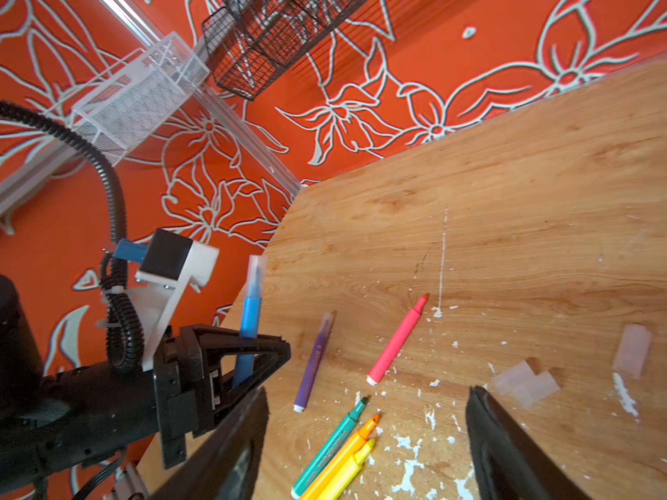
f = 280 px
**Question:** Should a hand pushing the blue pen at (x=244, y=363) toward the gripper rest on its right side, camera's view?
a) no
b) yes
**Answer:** a

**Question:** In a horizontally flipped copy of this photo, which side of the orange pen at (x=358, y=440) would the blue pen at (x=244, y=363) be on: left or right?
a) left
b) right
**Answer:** b

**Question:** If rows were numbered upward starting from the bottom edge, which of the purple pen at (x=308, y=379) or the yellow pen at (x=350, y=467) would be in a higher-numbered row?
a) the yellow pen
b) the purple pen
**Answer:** b

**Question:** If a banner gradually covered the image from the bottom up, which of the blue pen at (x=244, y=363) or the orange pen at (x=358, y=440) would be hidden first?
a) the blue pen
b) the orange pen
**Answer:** b

